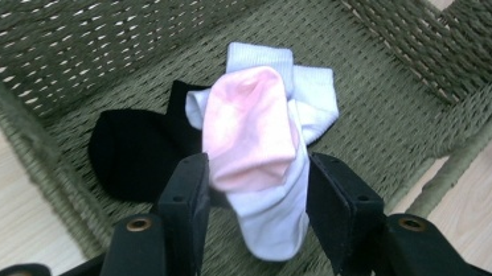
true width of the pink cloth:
7.0 cm
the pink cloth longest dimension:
10.1 cm
